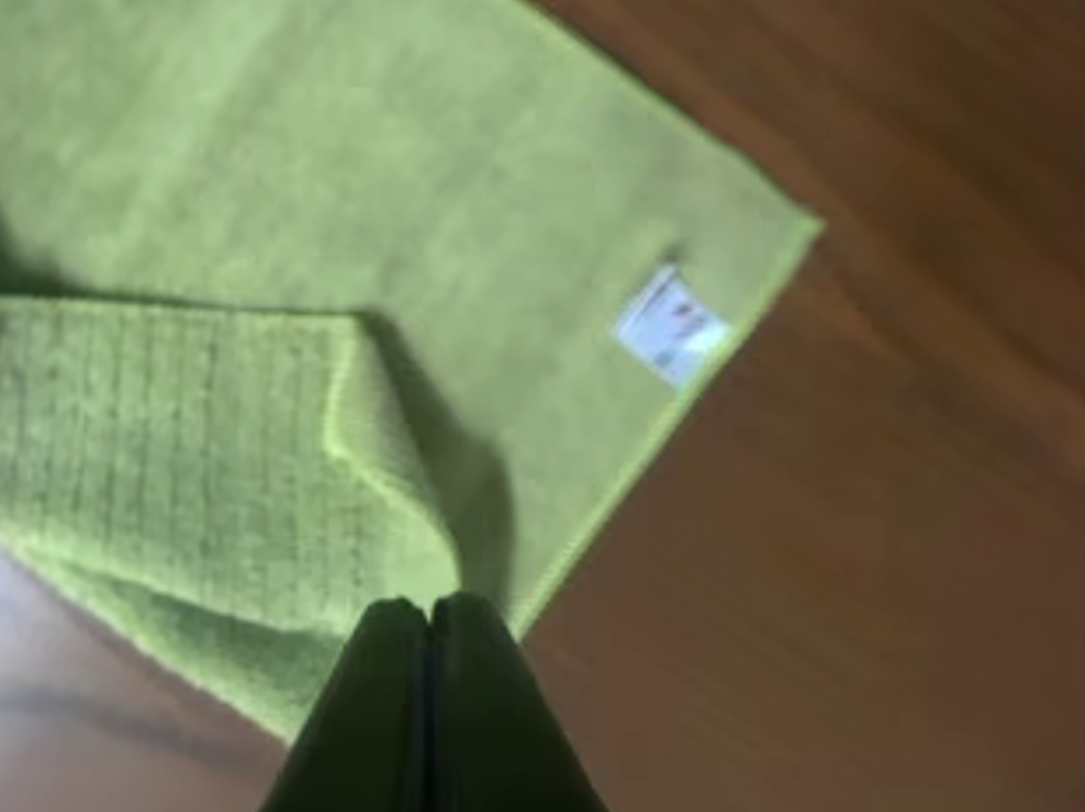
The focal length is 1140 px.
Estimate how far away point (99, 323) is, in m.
0.283
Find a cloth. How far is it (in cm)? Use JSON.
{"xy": [138, 218], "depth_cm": 28.9}
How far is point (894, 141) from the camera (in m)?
0.289
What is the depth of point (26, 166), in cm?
28.8
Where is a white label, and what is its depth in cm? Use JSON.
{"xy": [670, 327], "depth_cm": 29.1}
